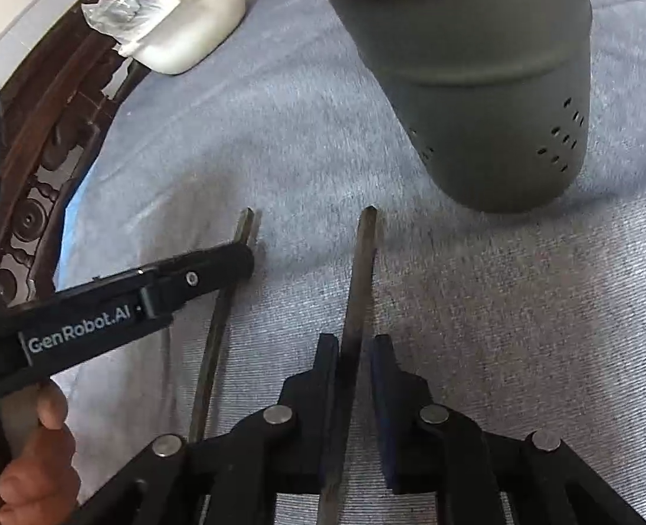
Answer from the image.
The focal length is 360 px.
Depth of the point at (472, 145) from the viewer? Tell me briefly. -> It's about 10 cm away.
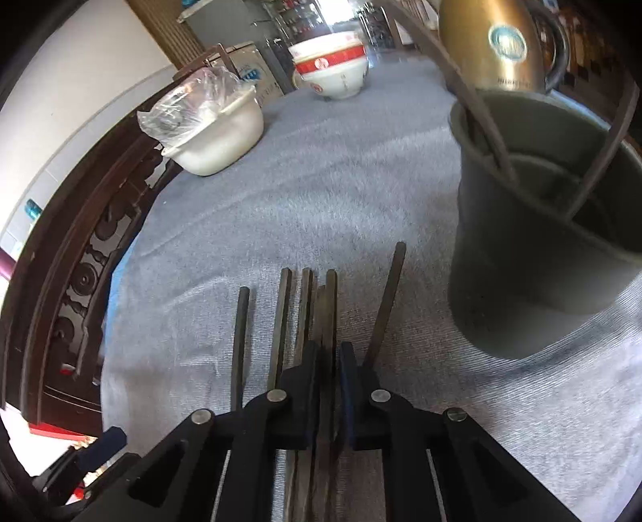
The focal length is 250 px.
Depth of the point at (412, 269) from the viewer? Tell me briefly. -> It's about 14 cm away.
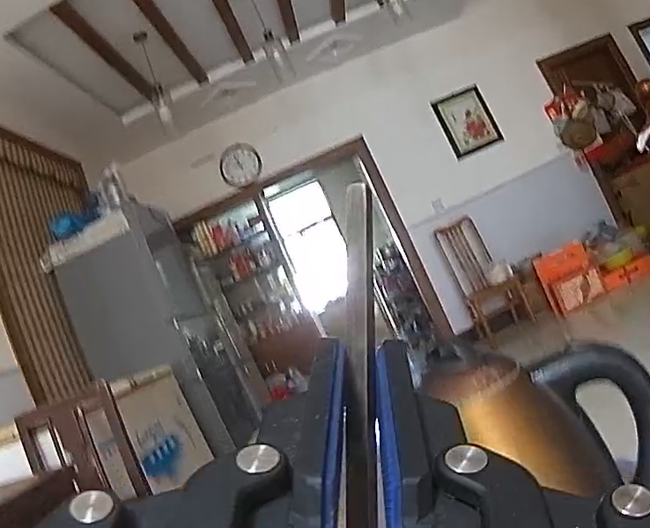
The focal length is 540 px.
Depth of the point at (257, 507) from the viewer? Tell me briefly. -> It's about 7 cm away.
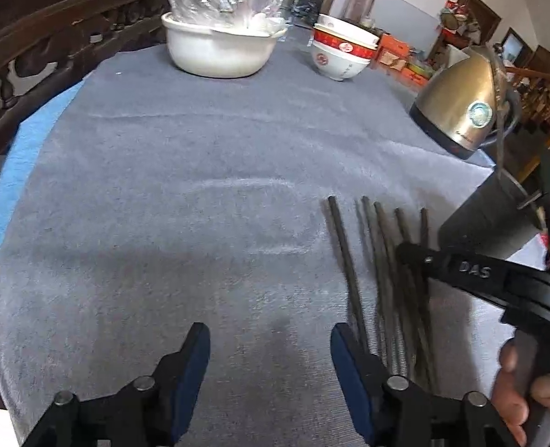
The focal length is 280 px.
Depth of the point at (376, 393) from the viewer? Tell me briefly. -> It's about 7 cm away.
